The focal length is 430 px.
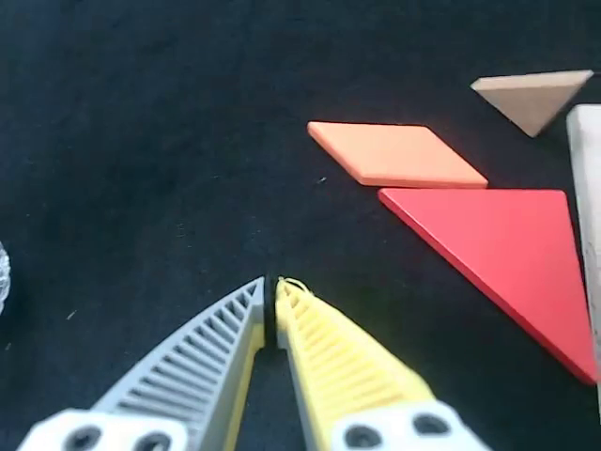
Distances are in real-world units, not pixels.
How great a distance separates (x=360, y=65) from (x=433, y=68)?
0.108 feet

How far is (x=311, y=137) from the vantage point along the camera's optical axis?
0.19 m

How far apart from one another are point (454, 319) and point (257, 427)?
79 mm

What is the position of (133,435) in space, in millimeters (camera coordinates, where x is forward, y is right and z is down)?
(69, -25, 35)

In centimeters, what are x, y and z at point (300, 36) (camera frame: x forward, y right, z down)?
(20.9, 0.5, -9.0)

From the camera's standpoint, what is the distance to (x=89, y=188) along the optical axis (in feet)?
0.62

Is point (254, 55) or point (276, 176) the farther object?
point (254, 55)

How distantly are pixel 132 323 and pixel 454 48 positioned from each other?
0.18 meters

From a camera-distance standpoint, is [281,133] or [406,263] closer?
[406,263]

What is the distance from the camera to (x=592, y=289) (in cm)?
15.2

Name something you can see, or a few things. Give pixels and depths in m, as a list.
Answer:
- red triangle (498, 244): 0.155 m
- orange parallelogram (394, 155): 0.173 m

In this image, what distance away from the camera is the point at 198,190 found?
0.18m

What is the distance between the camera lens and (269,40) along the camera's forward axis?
0.689 ft

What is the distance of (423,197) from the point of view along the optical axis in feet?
0.54

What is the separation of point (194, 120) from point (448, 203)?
0.12 metres

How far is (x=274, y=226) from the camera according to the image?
17.4cm

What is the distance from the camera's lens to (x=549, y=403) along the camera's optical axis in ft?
0.47

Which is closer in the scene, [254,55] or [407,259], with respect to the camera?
[407,259]
